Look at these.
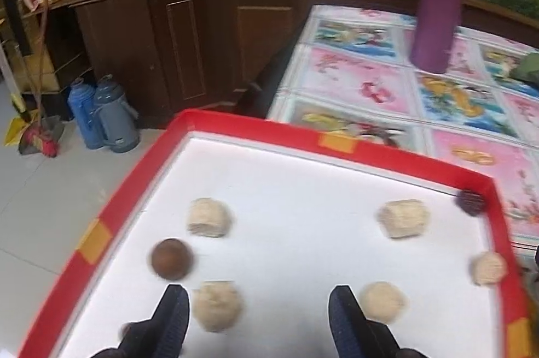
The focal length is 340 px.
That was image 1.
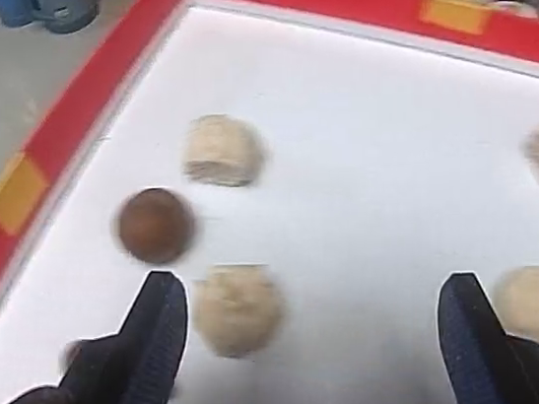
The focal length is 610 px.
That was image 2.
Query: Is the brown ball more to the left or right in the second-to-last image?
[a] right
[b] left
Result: b
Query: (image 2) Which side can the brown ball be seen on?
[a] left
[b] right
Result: a
